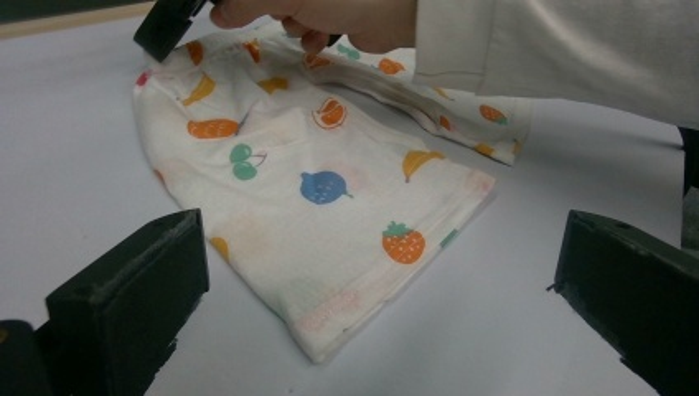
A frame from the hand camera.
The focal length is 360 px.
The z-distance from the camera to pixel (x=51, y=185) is 8 in.
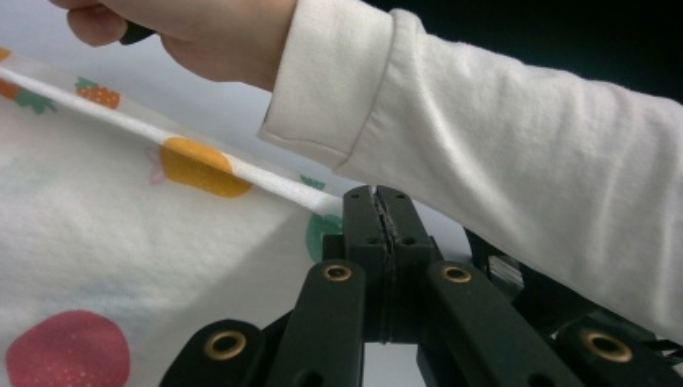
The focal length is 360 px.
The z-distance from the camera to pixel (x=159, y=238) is 7 in.
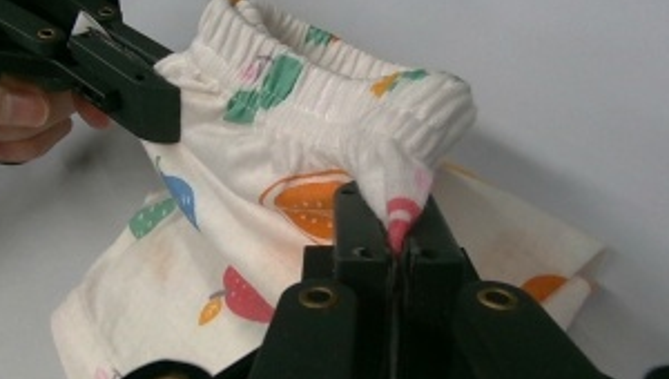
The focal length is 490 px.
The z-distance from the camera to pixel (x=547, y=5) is 8 in.
